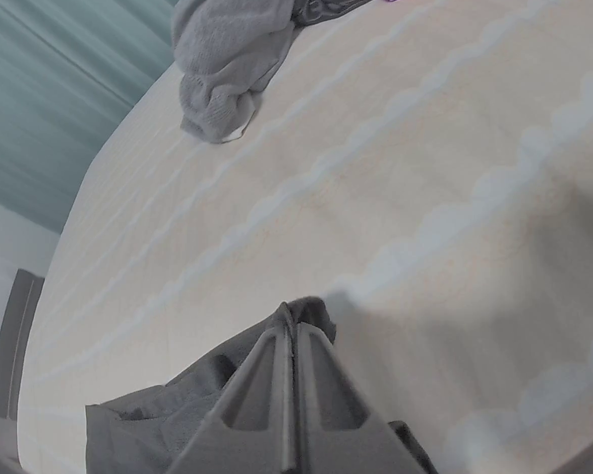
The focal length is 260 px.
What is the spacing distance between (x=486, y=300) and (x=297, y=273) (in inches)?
3.49

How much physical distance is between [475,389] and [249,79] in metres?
0.291

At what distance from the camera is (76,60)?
3.048ft

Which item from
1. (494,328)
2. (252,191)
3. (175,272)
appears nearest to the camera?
(494,328)

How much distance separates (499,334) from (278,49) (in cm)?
31.7

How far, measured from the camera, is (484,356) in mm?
80

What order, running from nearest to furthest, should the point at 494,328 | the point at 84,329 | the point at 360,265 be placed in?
the point at 494,328
the point at 360,265
the point at 84,329

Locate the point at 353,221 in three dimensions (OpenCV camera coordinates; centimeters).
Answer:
(2.9, -0.7, 13.2)

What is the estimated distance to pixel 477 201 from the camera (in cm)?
9.8

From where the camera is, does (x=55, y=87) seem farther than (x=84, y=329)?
Yes

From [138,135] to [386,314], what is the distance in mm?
693

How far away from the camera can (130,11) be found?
33.16 inches

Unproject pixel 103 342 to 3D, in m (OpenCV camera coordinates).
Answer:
(-0.220, 0.130, 0.253)

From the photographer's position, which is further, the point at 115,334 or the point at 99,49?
the point at 99,49

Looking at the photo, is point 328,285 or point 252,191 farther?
point 252,191

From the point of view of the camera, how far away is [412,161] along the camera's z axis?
0.402 feet

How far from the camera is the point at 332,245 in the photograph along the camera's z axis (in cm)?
13.5

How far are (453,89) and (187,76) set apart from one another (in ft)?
0.767

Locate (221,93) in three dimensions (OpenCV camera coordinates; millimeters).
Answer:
(-68, -127, 207)

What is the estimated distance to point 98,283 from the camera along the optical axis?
1.072 feet

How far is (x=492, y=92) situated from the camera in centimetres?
10.5

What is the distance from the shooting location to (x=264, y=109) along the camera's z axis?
0.751ft

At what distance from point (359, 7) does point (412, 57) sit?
139mm
